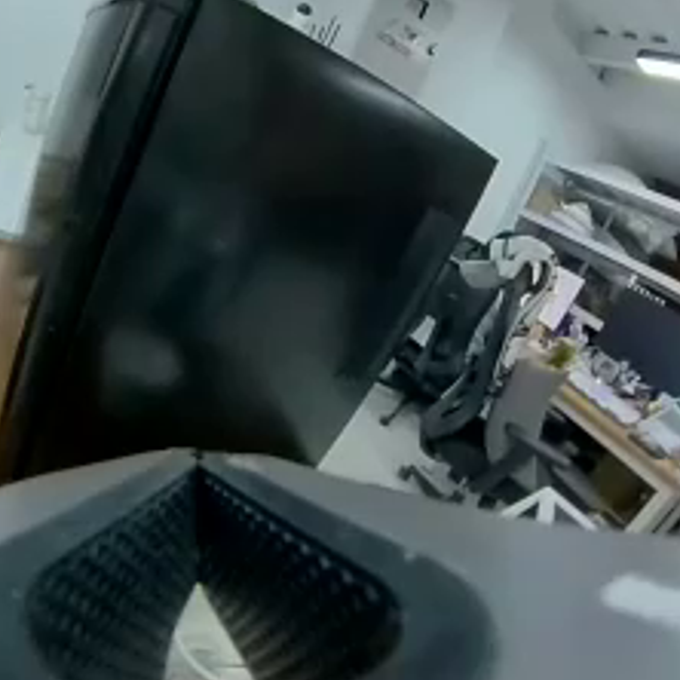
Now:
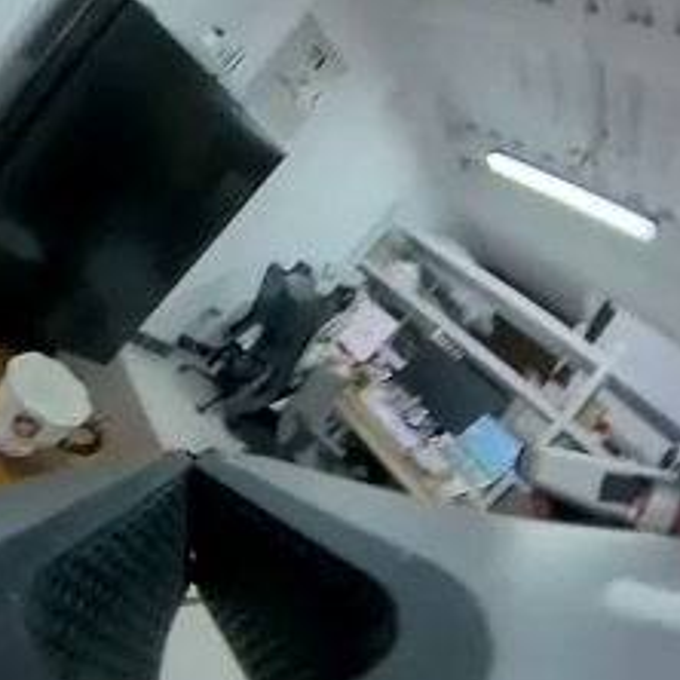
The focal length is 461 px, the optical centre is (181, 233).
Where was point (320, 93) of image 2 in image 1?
[433, 43]
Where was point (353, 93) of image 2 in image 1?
[469, 32]
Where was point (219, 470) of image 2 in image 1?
on the gripper
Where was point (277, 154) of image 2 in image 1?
[485, 161]
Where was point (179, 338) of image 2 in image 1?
hidden
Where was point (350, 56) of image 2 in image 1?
out of view
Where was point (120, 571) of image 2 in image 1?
on the gripper
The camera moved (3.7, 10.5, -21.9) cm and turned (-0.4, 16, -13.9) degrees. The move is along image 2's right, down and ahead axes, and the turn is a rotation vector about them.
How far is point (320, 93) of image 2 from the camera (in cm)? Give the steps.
Match in image 1: (433, 43)
Lens distortion: too large to triangulate
Depth ≈ 258.3 cm
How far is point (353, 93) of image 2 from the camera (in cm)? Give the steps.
Match in image 1: (469, 32)
Lens distortion: too large to triangulate
Depth ≈ 270.7 cm
